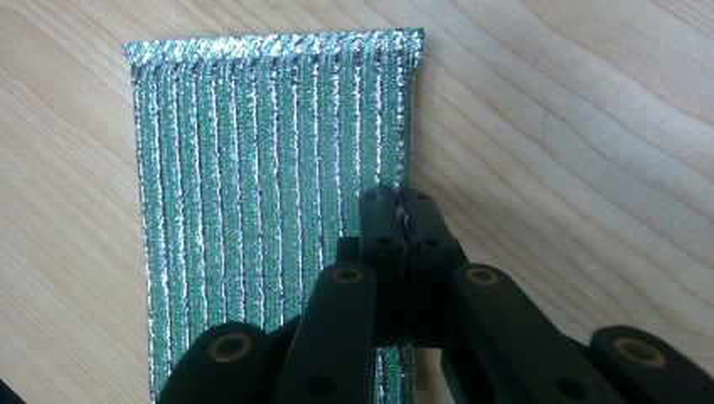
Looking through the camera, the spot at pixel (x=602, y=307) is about 11 cm away.
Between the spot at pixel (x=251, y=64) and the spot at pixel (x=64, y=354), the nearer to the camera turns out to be the spot at pixel (x=251, y=64).
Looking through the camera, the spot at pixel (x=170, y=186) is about 12 cm away.
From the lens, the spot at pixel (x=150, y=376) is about 14 cm away.
